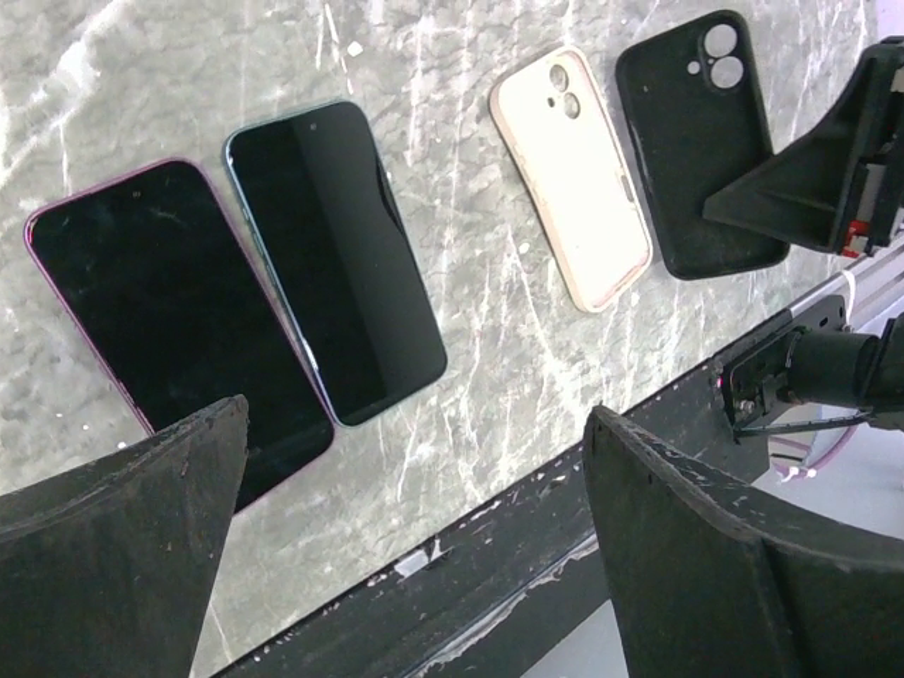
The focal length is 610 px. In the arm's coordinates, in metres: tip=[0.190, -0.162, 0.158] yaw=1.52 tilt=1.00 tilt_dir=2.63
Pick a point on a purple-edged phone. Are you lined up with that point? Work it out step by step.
Purple-edged phone: pixel (174, 318)
Going straight down, the gripper lands at: (240, 371)
Error right in the picture ≈ -0.027 m
Error up in the picture ≈ 0.024 m
Picture right, in the arm's axes = (cos(yaw), sin(yaw)) = (cos(1.52), sin(1.52)) = (0.051, 0.999)
Picture up, in the arm's axes = (-sin(yaw), cos(yaw)) = (-0.999, 0.051)
Move = error right × picture right + error up × picture up = -0.027 × (0.051, 0.999) + 0.024 × (-0.999, 0.051) = (-0.025, -0.026) m
New position = tip + move = (0.190, -0.162) + (-0.025, -0.026) = (0.165, -0.188) m
Distance to move = √((-0.025)² + (-0.026)²) = 0.036 m
Lined up (within 0.02 m)? 0.036 ≥ 0.02, so no
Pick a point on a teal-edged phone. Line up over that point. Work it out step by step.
Teal-edged phone: pixel (336, 263)
Going straight down, the gripper lands at: (240, 371)
Error right in the picture ≈ 0.045 m
Error up in the picture ≈ 0.050 m
Picture right, in the arm's axes = (cos(yaw), sin(yaw)) = (cos(1.52), sin(1.52)) = (0.051, 0.999)
Picture up, in the arm's axes = (-sin(yaw), cos(yaw)) = (-0.999, 0.051)
Move = error right × picture right + error up × picture up = 0.045 × (0.051, 0.999) + 0.050 × (-0.999, 0.051) = (-0.048, 0.048) m
New position = tip + move = (0.190, -0.162) + (-0.048, 0.048) = (0.142, -0.114) m
Distance to move = √((-0.048)² + 0.048²) = 0.068 m
Lined up before the move (within 0.02 m)? 0.068 ≥ 0.02, so no
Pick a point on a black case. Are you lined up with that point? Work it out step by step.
Black case: pixel (698, 143)
Going straight down, the gripper lands at: (240, 371)
Error right in the picture ≈ 0.261 m
Error up in the picture ≈ 0.134 m
Picture right, in the arm's axes = (cos(yaw), sin(yaw)) = (cos(1.52), sin(1.52)) = (0.051, 0.999)
Picture up, in the arm's axes = (-sin(yaw), cos(yaw)) = (-0.999, 0.051)
Move = error right × picture right + error up × picture up = 0.261 × (0.051, 0.999) + 0.134 × (-0.999, 0.051) = (-0.121, 0.268) m
New position = tip + move = (0.190, -0.162) + (-0.121, 0.268) = (0.069, 0.106) m
Distance to move = √((-0.121)² + 0.268²) = 0.294 m
Lined up (within 0.02 m)? 0.294 ≥ 0.02, so no
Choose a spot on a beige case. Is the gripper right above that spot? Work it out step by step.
Beige case: pixel (569, 177)
Going straight down, the gripper lands at: (240, 371)
Error right in the picture ≈ 0.201 m
Error up in the picture ≈ 0.114 m
Picture right, in the arm's axes = (cos(yaw), sin(yaw)) = (cos(1.52), sin(1.52)) = (0.051, 0.999)
Picture up, in the arm's axes = (-sin(yaw), cos(yaw)) = (-0.999, 0.051)
Move = error right × picture right + error up × picture up = 0.201 × (0.051, 0.999) + 0.114 × (-0.999, 0.051) = (-0.104, 0.207) m
New position = tip + move = (0.190, -0.162) + (-0.104, 0.207) = (0.086, 0.045) m
Distance to move = √((-0.104)² + 0.207²) = 0.232 m
Lined up (within 0.02 m)? 0.232 ≥ 0.02, so no
